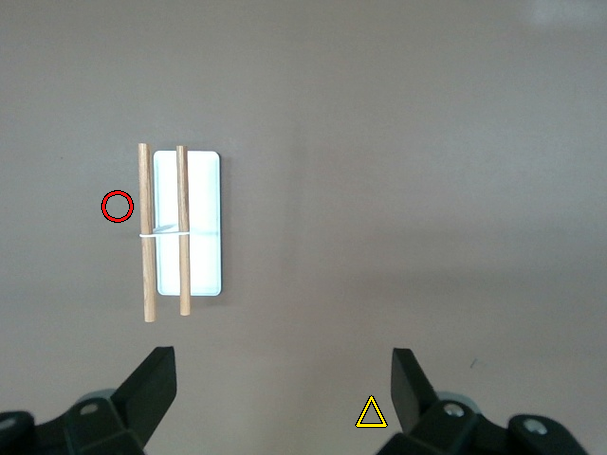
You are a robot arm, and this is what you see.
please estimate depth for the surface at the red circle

From the lens, the surface at the red circle is about 0.614 m away.

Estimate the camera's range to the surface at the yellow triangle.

From where the picture was taken, the surface at the yellow triangle is about 0.661 m away.

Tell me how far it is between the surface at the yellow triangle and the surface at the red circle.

The actual distance between the surface at the yellow triangle and the surface at the red circle is close to 0.571 m.

